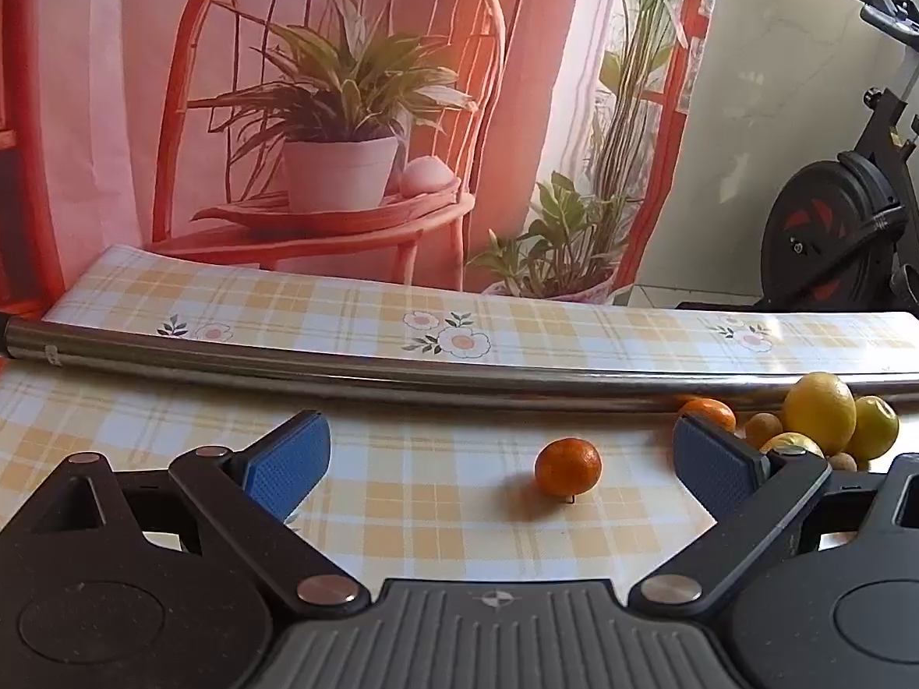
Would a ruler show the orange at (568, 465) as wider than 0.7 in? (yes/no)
yes

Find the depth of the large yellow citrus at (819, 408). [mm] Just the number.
335

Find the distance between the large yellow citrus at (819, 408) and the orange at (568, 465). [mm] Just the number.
182

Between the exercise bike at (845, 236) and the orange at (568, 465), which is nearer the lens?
orange

